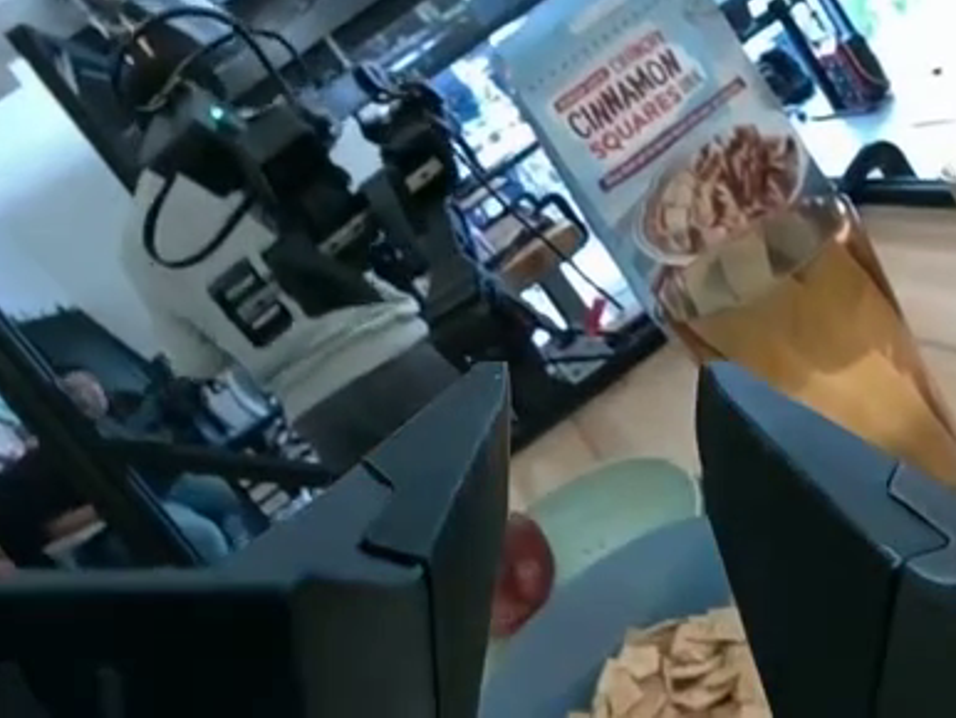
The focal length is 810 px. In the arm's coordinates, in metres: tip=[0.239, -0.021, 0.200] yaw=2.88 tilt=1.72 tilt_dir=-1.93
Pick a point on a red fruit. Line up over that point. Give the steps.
Red fruit: at (526, 580)
Going straight down, the gripper lands: below the picture
Gap right in the picture ≈ -0.134 m
Gap up in the picture ≈ 0.299 m
Picture right, in the arm's axes = (cos(yaw), sin(yaw)) = (cos(2.88), sin(2.88)) = (-0.966, 0.259)
Picture up, in the arm's axes = (-sin(yaw), cos(yaw)) = (-0.259, -0.966)
Move = gap right × picture right + gap up × picture up = -0.134 × (-0.966, 0.259) + 0.299 × (-0.259, -0.966) = (0.052, -0.324) m
New position = tip + move = (0.239, -0.021) + (0.052, -0.324) = (0.291, -0.345) m
Length of the move = √(0.052² + (-0.324)²) = 0.328 m
Lined up already (within 0.02 m)? 0.328 ≥ 0.02, so no
